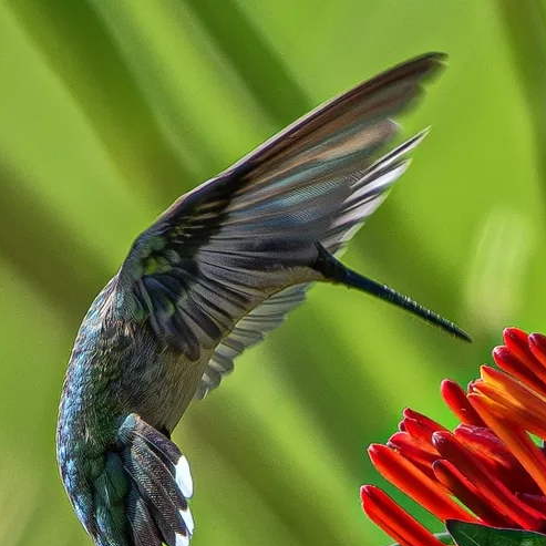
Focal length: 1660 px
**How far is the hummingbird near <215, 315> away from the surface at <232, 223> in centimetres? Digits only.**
1.3

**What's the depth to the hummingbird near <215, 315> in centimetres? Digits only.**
17.2

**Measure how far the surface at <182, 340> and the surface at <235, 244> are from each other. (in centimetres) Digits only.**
1.5

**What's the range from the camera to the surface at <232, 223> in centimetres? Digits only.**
16.2

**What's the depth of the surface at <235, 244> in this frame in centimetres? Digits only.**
16.4

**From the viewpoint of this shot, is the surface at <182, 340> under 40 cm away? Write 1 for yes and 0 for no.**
1

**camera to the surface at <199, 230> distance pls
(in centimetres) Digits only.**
16.3

